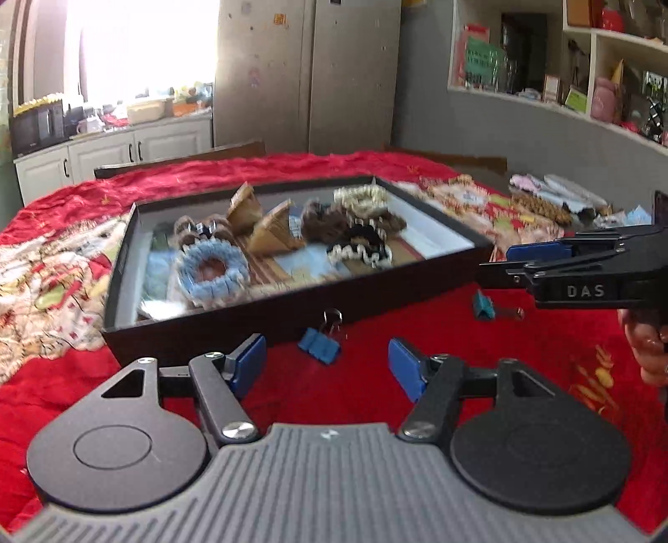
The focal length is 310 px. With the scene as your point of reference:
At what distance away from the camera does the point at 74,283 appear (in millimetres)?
227

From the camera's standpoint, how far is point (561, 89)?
2.510 feet

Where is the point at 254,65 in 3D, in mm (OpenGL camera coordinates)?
(-338, 883, -1144)

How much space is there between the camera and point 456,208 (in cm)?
44.2

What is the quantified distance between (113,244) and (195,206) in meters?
0.110

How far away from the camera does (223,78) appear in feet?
3.699

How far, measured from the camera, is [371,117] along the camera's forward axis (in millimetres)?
1468

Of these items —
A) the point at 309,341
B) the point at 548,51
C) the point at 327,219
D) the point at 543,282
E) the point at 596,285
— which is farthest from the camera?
the point at 548,51

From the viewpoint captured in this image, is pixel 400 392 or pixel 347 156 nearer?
pixel 400 392

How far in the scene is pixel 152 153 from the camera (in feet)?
4.778

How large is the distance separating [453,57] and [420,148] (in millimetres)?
509

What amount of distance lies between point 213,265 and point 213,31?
4.636 feet

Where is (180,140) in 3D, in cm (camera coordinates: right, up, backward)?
(-83.8, 69.6, -149.2)

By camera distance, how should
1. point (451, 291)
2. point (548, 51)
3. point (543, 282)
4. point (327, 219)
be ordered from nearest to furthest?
point (543, 282)
point (451, 291)
point (327, 219)
point (548, 51)

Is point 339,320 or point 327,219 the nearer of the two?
point 339,320

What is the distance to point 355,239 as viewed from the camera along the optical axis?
0.271 m

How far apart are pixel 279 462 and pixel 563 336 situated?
0.267m

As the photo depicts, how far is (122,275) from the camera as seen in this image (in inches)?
8.23

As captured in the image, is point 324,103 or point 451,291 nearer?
point 451,291

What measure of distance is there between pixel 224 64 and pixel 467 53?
1044 mm

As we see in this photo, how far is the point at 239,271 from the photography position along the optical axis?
0.772 feet

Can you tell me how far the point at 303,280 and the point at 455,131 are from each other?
1276 millimetres

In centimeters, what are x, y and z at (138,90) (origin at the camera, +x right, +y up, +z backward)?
(-130.0, 118.6, -156.0)
